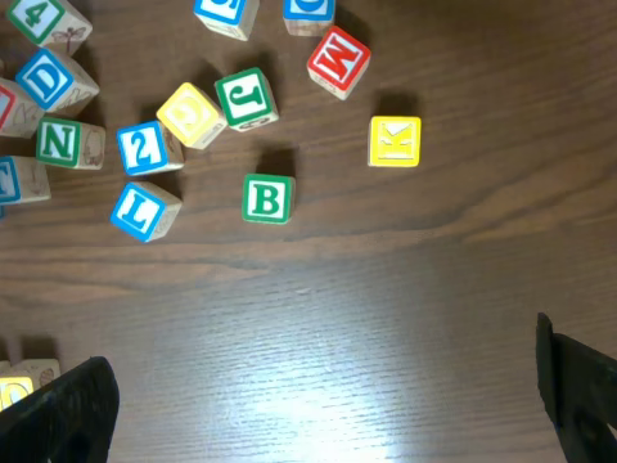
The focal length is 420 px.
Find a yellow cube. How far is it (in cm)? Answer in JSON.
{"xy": [393, 130], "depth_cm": 25.9}
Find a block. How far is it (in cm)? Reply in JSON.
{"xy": [339, 59], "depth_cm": 25.6}
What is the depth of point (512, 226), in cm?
29.2
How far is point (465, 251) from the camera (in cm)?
29.6
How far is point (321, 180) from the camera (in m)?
0.296
